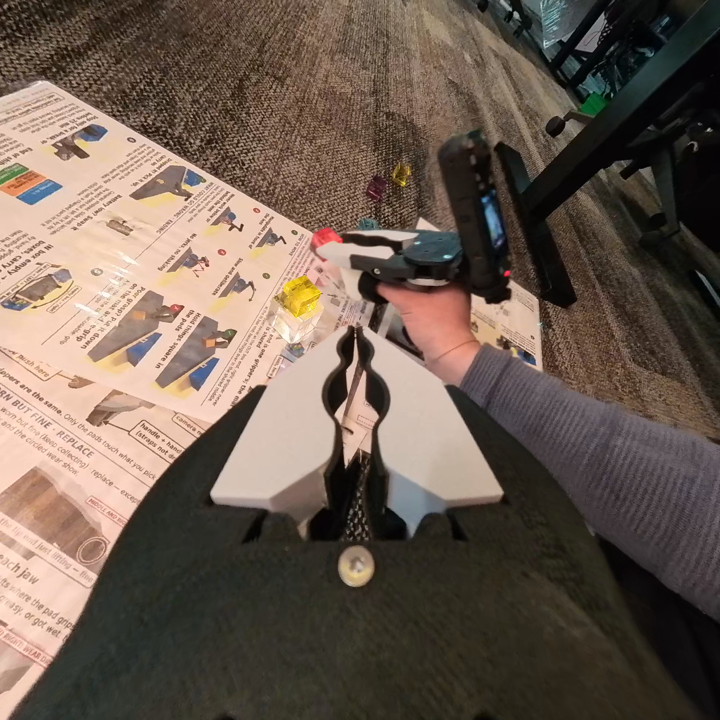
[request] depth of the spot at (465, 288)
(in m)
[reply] 0.283 metres
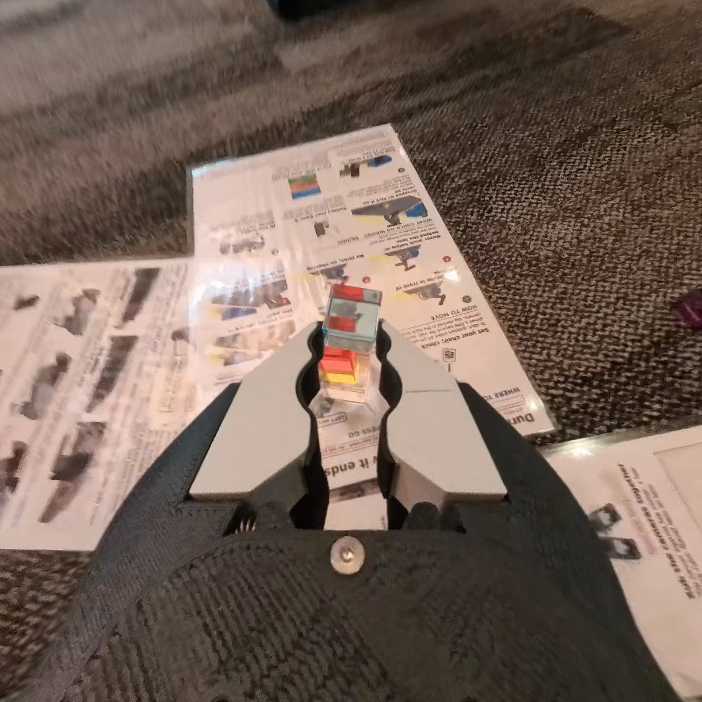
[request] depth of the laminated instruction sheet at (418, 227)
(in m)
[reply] 0.332 metres
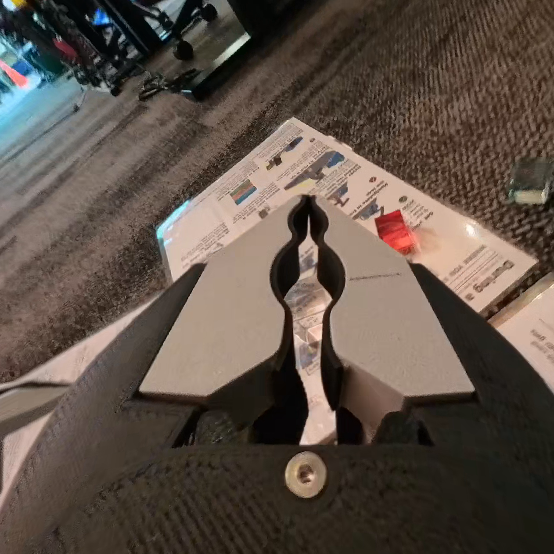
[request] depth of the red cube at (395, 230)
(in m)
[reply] 0.291 metres
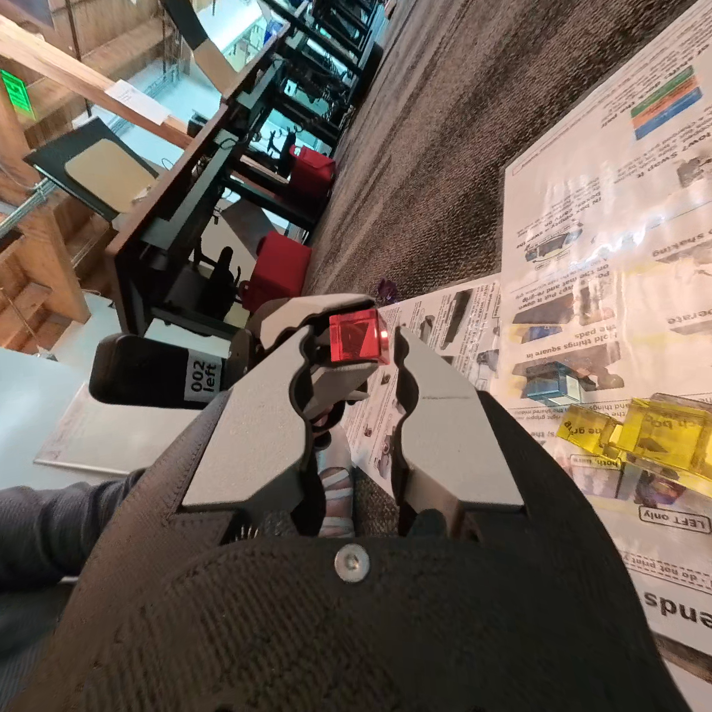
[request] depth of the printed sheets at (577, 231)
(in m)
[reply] 0.262 metres
